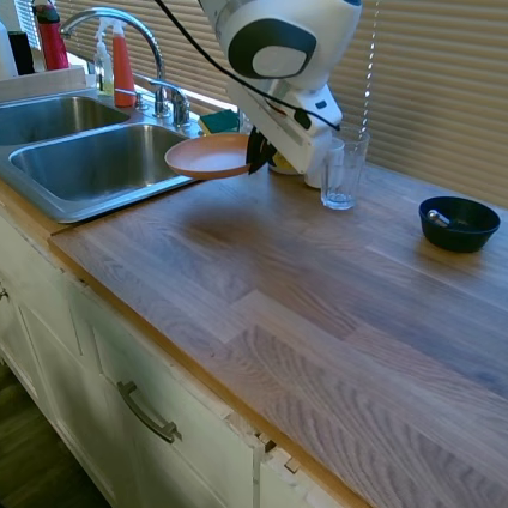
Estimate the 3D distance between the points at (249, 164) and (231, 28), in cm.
29.1
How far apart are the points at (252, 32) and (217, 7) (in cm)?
7.0
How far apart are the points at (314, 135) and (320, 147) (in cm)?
3.1
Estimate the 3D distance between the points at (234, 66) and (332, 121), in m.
0.169
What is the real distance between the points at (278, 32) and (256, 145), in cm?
25.6
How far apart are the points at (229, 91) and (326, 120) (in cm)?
18.8
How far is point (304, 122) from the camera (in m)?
0.653
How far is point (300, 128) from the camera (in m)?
0.670
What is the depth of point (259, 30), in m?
0.527
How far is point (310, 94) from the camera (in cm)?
64.7
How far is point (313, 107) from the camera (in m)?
0.651
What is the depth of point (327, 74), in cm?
63.9
